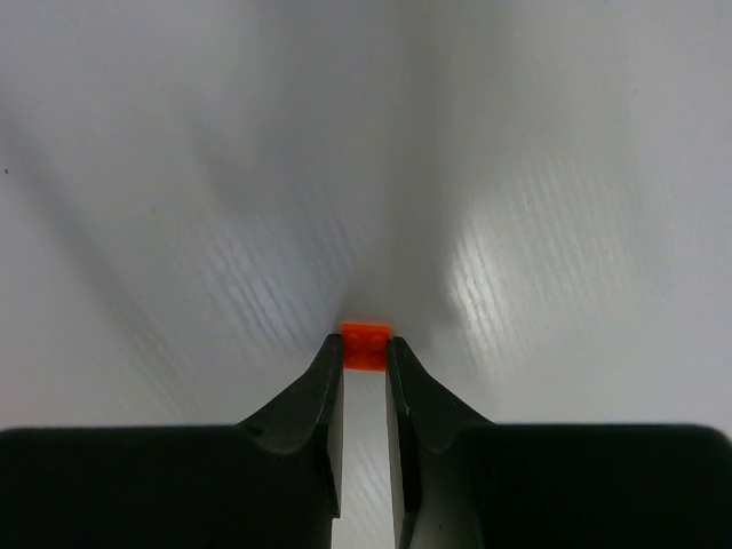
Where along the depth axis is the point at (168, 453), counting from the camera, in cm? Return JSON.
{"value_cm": 3.2}

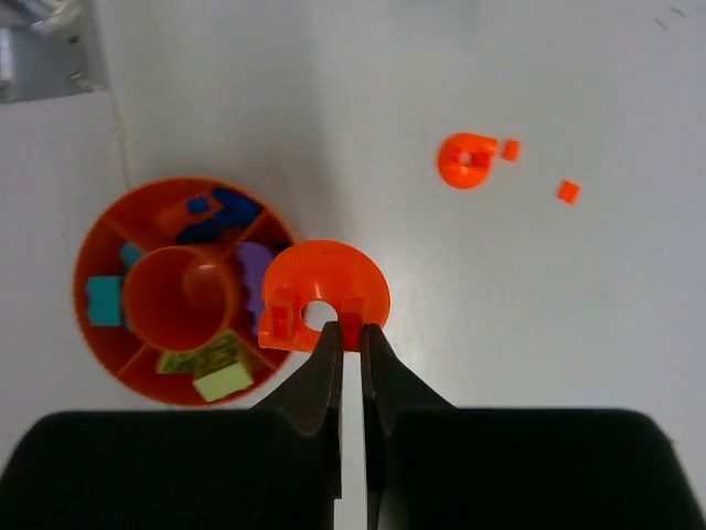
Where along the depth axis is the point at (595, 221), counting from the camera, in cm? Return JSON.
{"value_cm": 37.6}

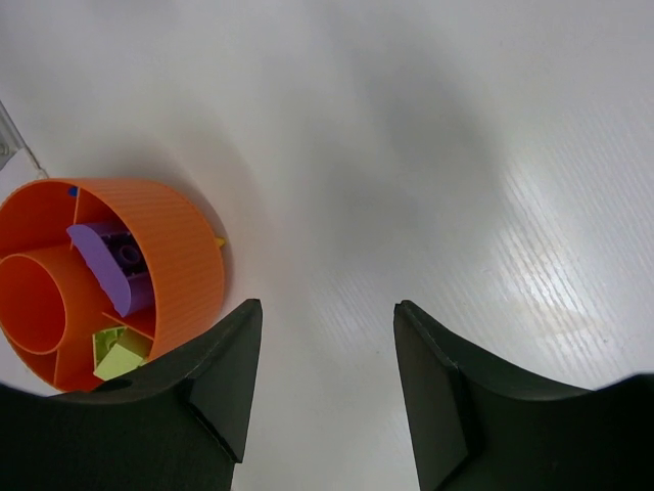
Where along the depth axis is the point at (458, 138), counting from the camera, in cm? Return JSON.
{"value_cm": 25.8}

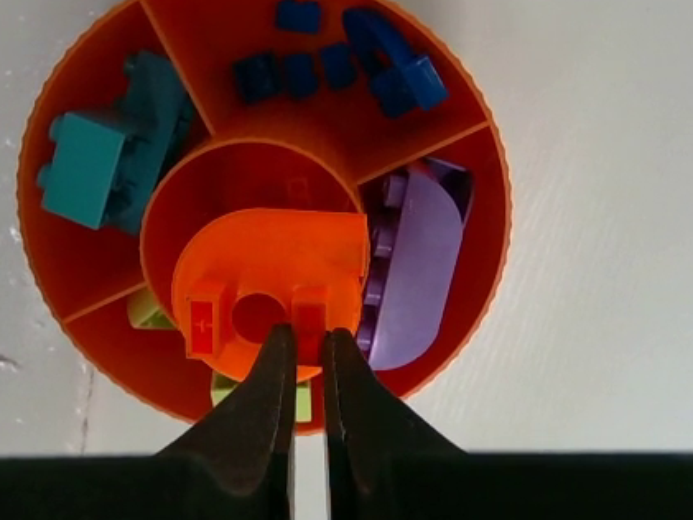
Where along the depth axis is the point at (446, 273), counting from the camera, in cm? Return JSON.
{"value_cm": 19.2}

